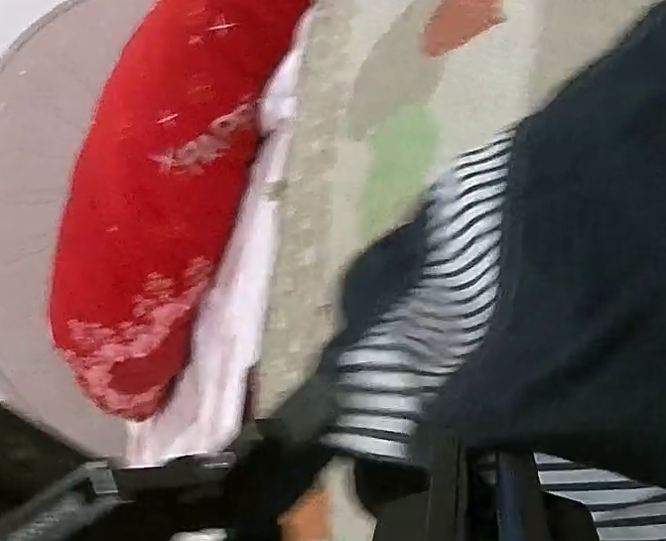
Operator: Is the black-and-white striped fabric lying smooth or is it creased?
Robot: The striped fabric is creased, with its stripes appearing wavy.
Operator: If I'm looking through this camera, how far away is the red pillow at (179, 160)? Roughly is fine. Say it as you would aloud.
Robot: seven hundred fifty-three millimetres
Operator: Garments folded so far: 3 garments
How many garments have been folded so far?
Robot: 3 garments
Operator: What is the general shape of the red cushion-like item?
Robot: Elongated with a rounded end
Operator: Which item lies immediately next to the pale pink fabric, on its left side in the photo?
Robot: The red cushion-like item lies immediately to the left of the pale pink fabric.
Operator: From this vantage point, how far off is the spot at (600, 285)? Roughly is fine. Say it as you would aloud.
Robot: one hundred thirty-five millimetres
